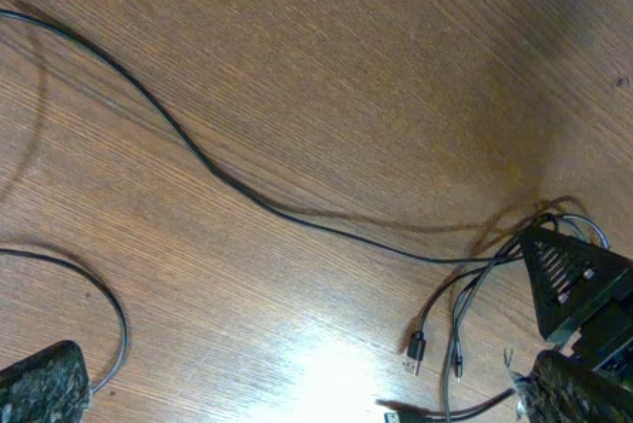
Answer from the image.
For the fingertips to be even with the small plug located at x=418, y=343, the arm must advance 223 millimetres.
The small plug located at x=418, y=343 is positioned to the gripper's right.
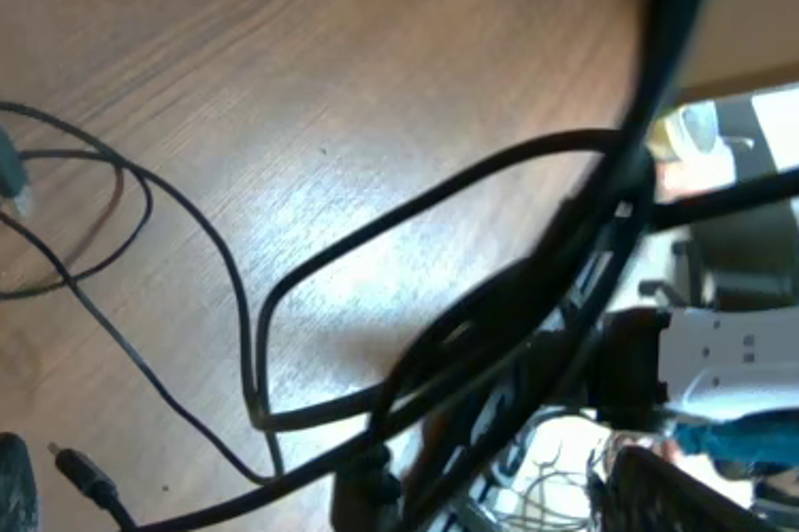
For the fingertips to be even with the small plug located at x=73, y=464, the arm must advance 187 millimetres.
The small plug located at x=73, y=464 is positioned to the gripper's left.
